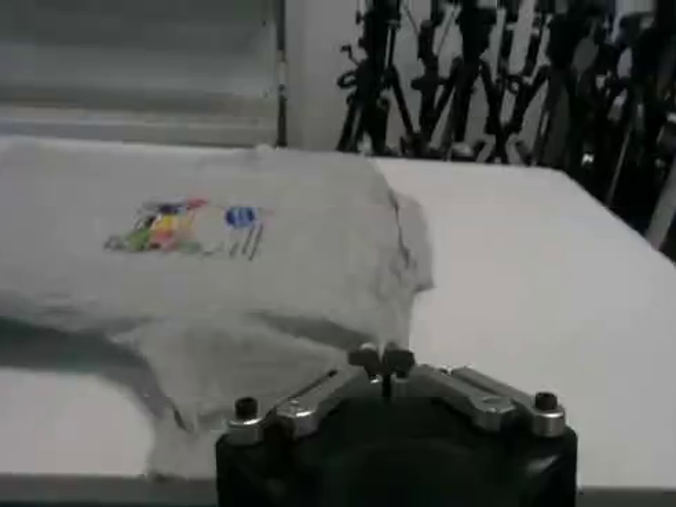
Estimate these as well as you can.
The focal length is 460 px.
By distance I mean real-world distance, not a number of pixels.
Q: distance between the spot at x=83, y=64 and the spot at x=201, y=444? Looks like 145.0 cm.
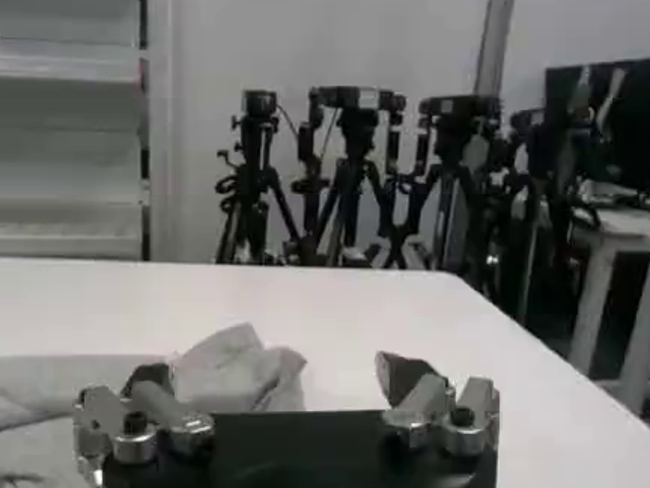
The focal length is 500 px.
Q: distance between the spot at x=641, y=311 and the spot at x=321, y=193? Looks like 79.6 cm.
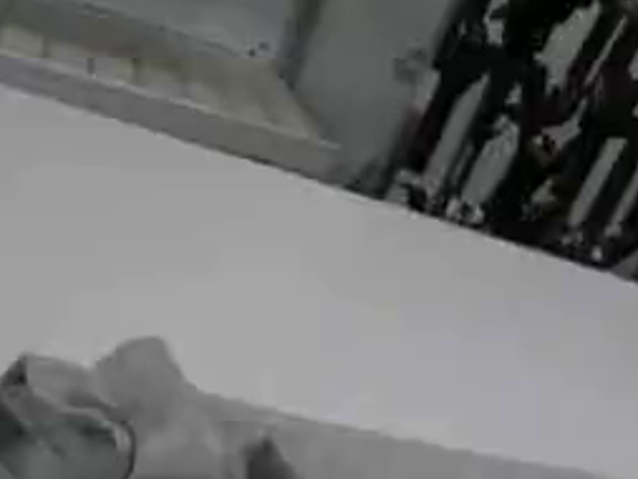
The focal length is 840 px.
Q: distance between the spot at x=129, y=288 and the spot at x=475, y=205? Looks like 89.6 cm.
